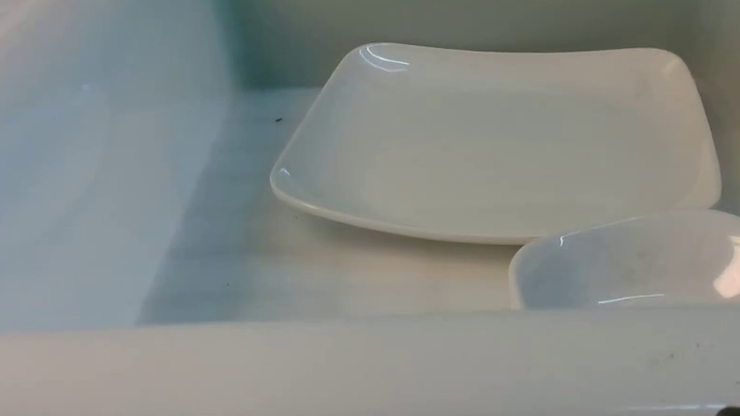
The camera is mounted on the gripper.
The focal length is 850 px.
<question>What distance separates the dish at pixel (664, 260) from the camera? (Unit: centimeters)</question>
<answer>35.7</answer>
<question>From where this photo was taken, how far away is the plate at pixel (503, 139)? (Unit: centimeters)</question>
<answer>50.7</answer>
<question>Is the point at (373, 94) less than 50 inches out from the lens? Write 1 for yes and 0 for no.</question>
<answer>1</answer>
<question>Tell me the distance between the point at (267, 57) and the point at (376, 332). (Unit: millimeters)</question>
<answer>471</answer>
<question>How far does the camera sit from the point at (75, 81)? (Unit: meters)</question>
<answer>0.354</answer>
